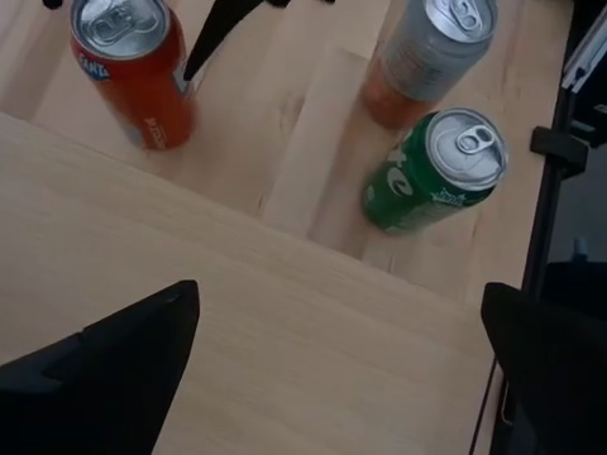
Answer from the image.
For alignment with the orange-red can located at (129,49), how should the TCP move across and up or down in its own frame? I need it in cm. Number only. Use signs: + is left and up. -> 11.1, 7.3
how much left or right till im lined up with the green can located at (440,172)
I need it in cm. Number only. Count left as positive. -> -6.9
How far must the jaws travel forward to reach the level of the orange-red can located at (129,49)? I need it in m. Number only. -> 0.153
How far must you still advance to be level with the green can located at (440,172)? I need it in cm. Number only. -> 14.4
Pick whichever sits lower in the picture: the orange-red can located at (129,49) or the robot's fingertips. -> the robot's fingertips
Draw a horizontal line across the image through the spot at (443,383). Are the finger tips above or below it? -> above
